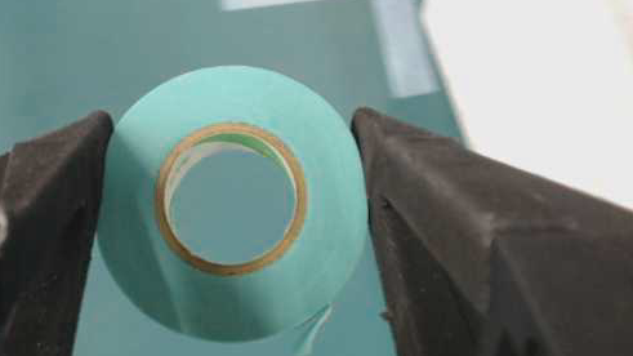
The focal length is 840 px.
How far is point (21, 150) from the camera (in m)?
0.13
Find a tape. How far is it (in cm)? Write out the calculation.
Position in the image: (209, 111)
Edge pixels: (232, 66), (232, 339)
Span in the image = 339 - 66 = 273 px
Physical span ≈ 5.1 cm
Distance from the camera = focal length · physical span / span in the image = 840 · 5.1 / 273 = 15.7 cm
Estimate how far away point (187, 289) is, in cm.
15.1
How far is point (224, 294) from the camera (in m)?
0.15
